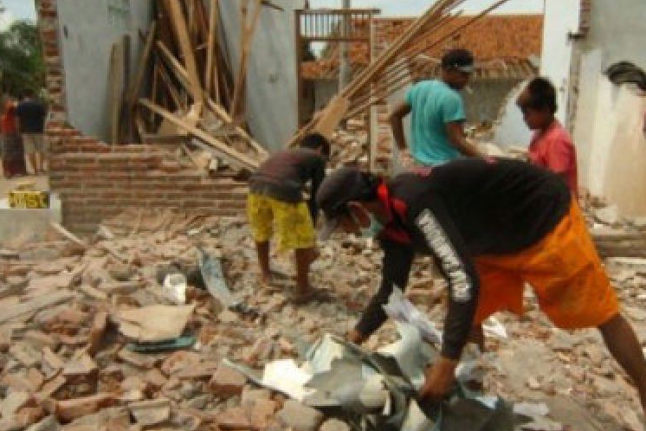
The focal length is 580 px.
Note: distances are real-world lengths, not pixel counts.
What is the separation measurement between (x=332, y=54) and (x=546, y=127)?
17.1 meters

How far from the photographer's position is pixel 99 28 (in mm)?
6734

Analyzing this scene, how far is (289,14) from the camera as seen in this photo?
830 centimetres

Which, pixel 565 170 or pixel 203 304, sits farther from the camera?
pixel 203 304

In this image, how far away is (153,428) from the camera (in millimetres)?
2626

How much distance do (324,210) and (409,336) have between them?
0.76 metres

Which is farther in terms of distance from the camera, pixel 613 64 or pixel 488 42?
pixel 488 42

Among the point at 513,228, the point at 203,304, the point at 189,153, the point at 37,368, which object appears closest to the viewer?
the point at 513,228

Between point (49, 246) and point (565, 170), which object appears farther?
point (49, 246)

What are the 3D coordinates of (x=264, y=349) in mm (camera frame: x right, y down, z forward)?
(-344, 799, 3485)

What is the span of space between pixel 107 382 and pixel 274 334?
1.08m

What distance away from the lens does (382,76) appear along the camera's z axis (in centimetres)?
700

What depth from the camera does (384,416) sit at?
2.46 meters

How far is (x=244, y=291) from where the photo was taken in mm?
4611

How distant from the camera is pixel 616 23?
834cm

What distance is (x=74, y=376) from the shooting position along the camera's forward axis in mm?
3051

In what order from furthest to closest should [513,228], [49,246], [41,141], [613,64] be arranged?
[41,141]
[613,64]
[49,246]
[513,228]

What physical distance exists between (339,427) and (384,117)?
5.78 metres

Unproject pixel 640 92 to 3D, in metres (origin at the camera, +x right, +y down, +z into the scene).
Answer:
(4.05, -1.57, 7.25)

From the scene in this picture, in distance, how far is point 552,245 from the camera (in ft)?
7.97

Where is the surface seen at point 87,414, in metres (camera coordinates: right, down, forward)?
(-1.09, 0.93, 2.77)

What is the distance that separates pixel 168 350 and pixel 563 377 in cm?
236

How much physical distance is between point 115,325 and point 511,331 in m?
2.62
